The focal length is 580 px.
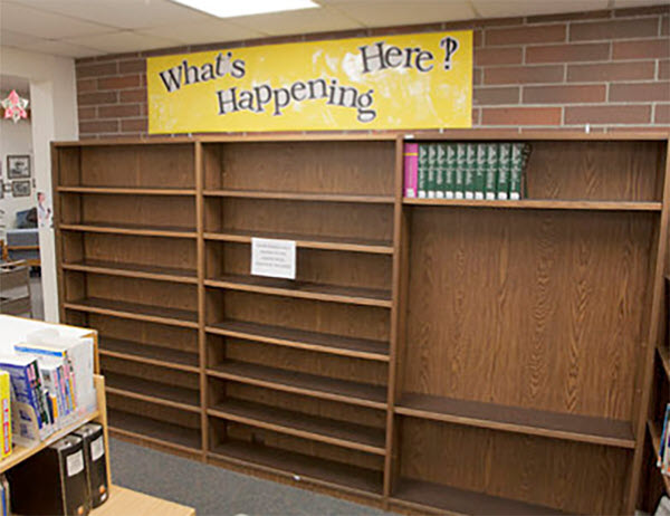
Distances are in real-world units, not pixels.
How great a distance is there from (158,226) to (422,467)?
2194mm

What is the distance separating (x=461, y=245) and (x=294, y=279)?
0.96 metres

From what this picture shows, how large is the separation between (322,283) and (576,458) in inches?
63.5

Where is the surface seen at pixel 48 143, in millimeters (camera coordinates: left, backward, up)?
(1958, -3990, 783)

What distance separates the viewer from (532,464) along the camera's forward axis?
306 centimetres

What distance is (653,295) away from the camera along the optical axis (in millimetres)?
2467

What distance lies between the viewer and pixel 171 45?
3.51m

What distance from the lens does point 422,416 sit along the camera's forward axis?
2.94 meters

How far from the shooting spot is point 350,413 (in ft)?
11.1

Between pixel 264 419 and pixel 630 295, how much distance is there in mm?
2060

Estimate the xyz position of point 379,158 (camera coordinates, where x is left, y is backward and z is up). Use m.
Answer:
(-0.24, -3.11, 0.53)

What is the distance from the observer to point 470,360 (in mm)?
3064

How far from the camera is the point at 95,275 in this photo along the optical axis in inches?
161

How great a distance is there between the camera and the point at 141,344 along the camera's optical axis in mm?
3963

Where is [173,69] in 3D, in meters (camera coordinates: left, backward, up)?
(1.00, -3.60, 1.16)

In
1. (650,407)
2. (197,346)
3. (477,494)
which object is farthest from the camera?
(197,346)

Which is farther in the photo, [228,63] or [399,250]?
[228,63]

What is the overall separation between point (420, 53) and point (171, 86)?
1587 millimetres

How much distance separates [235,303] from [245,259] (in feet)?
0.95

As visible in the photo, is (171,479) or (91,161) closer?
(171,479)

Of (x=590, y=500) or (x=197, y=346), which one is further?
(x=197, y=346)

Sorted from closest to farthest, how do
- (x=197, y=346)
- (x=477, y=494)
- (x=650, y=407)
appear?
(x=650, y=407)
(x=477, y=494)
(x=197, y=346)

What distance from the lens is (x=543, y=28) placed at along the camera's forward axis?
2723mm
